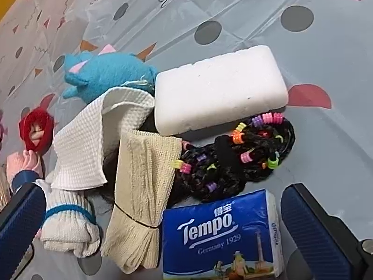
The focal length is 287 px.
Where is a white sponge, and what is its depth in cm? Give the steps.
Pixel: (218, 88)
Edge pixels: (154, 107), (281, 73)
Size in pixels = √((281 − 154)² + (107 − 73)²) = 131 px
True size ≈ 9.8 cm
Distance from the camera = focal length × true size / size in pixels = 287 × 9.8 / 131 = 21.5 cm
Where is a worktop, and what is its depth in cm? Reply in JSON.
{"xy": [355, 34], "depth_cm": 18.9}
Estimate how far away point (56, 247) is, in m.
0.21
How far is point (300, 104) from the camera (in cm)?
19.4
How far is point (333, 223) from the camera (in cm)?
7.4
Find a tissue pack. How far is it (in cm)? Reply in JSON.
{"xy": [220, 238], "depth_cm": 15.2}
